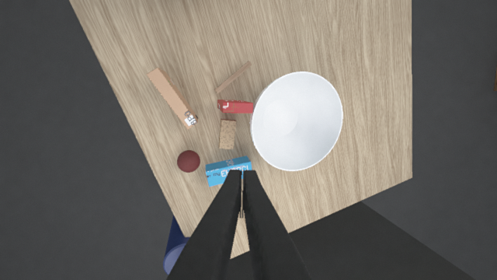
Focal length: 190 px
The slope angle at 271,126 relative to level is 0°.
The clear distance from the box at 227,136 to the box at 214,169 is 2 centimetres.
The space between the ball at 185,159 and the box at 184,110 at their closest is 5 centimetres.
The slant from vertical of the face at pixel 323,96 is 21°.
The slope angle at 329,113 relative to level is 72°.
